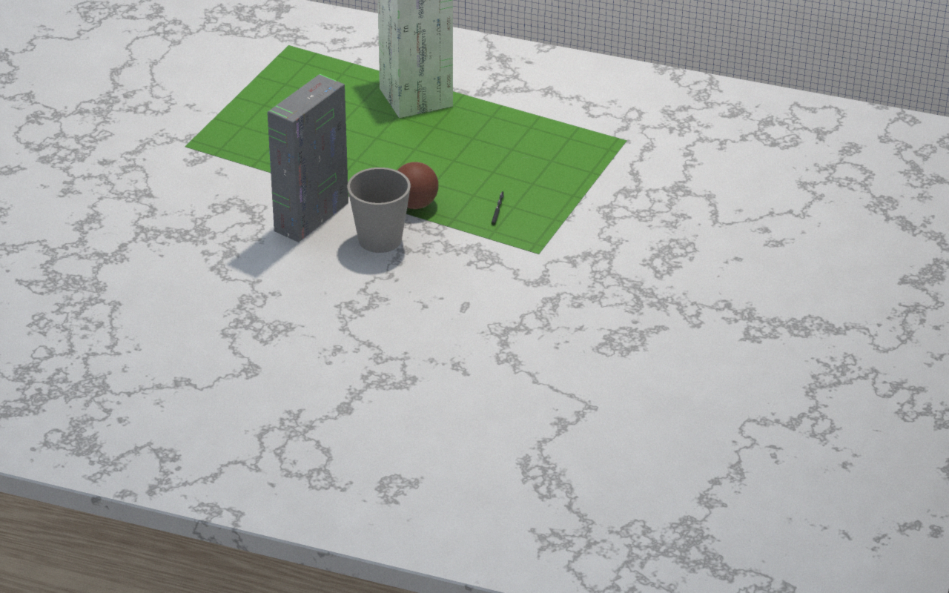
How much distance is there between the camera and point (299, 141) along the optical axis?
2.79 metres

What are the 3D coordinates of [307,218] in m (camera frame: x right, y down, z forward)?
(-0.198, -0.093, 2.867)

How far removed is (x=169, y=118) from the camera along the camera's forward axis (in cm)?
307.3

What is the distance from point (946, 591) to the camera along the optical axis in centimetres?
243.0

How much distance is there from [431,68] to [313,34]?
0.825 feet

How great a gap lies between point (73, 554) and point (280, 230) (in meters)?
0.85

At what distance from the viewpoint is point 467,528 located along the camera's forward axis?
98.22 inches

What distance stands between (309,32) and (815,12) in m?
0.68

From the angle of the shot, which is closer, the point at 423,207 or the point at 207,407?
the point at 207,407

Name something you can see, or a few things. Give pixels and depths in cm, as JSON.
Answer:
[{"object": "box", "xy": [308, 157], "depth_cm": 282.0}]

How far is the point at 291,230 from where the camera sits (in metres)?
2.87

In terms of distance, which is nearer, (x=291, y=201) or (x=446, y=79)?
(x=291, y=201)

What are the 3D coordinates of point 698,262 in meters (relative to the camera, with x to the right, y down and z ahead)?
(0.264, -0.040, 2.847)

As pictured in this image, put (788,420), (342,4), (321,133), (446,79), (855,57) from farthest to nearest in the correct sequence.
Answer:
(342,4), (855,57), (446,79), (321,133), (788,420)

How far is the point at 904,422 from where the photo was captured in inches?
103.49

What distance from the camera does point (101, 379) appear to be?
2676 mm

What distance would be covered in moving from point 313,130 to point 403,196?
129 mm

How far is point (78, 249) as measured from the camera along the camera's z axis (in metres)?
2.86
